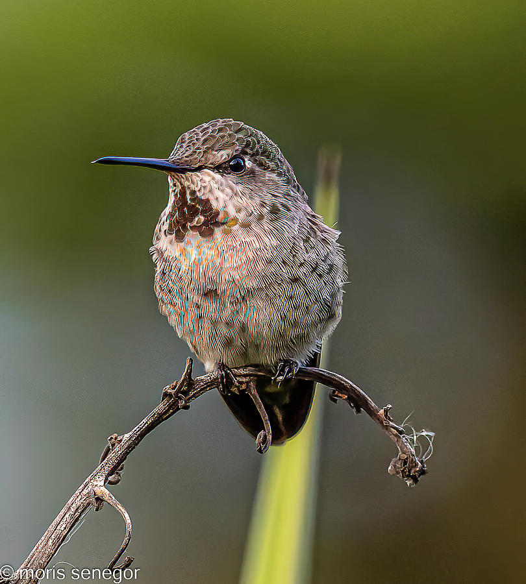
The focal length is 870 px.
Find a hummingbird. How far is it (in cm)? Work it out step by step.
Pixel: (245, 269)
Opposite edges: (206, 124), (289, 435)
Span in pixels = √((289 - 206)² + (435 - 124)²) = 322 px
True span ≈ 5.9 cm
Distance from the camera = focal length × true span / span in pixels = 870 × 5.9 / 322 = 15.9 cm
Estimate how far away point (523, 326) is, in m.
0.174
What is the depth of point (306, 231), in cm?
16.2
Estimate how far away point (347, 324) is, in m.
0.180
